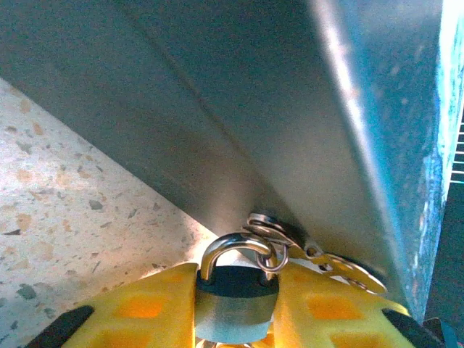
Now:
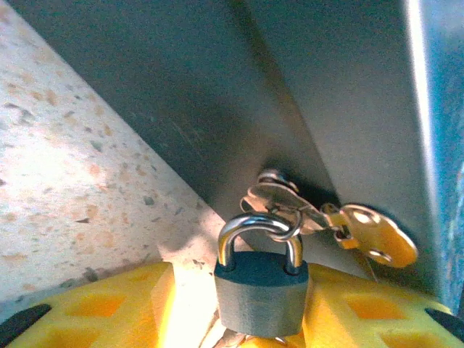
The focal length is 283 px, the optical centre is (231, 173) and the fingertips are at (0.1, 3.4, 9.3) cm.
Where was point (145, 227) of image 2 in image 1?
[92, 233]
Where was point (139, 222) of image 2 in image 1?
[85, 229]
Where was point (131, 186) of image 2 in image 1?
[72, 190]
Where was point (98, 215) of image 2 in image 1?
[32, 225]
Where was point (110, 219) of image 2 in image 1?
[48, 228]
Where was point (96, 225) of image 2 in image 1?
[31, 236]
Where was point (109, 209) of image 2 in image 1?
[46, 217]
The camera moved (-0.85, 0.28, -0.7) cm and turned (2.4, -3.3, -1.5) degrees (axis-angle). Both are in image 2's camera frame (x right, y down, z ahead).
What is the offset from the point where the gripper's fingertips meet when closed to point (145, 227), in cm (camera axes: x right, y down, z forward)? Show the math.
Match in image 1: (92, 233)
Lens distortion: small
Without the rotation = (92, 233) rotated by (-2.4, 3.3, 1.5) degrees = (109, 240)
Shift in x = 109 - 145 = -36 px
Pixels from centre = 109 - 231 = -122 px
Depth = (focal length * move right - pixels from centre * move ahead) / shift = (283 * (-0.85) - (-122) * (-0.7)) / (-36) = (-240.55 - 85.4) / (-36) = -325.95 / (-36) = 9.1 cm
Right of the camera = (x - centre x) * depth / focal length = (145 - 231) * 9.1 / 283 = -2.8 cm
Down from the camera = (y - centre y) * depth / focal length = (227 - 173) * 9.1 / 283 = 1.7 cm
From the fingertips = (right, down, depth) - fingertips = (-2.8, 1.7, 9.1) - (0.1, 3.4, 9.3) = (-2.9, -1.7, -0.2) cm
Between the fingers? maybe
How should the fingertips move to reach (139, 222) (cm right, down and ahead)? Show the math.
Match in image 1: (85, 229)
Lens distortion: small
Without the rotation = (85, 229) rotated by (-2.4, 3.3, 1.5) degrees = (102, 236)
Shift in x = 102 - 139 = -37 px
Pixels from centre = 102 - 231 = -129 px
Depth = (focal length * move right - pixels from centre * move ahead) / shift = (283 * (-0.85) - (-129) * (-0.7)) / (-37) = (-240.55 - 90.3) / (-37) = -330.85 / (-37) = 8.9 cm
Right of the camera = (x - centre x) * depth / focal length = (139 - 231) * 8.9 / 283 = -2.9 cm
Down from the camera = (y - centre y) * depth / focal length = (222 - 173) * 8.9 / 283 = 1.5 cm
From the fingertips = (right, down, depth) - fingertips = (-2.9, 1.5, 8.9) - (0.1, 3.4, 9.3) = (-3.0, -1.9, -0.4) cm
Between the fingers? no
